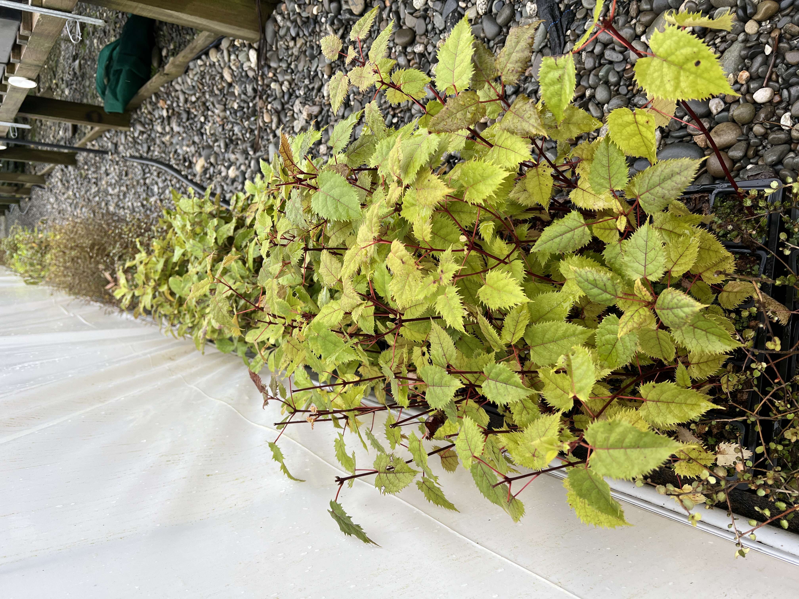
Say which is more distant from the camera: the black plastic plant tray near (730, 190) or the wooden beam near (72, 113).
That's the wooden beam.
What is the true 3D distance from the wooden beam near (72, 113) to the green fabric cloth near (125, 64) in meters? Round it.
approx 0.5 metres
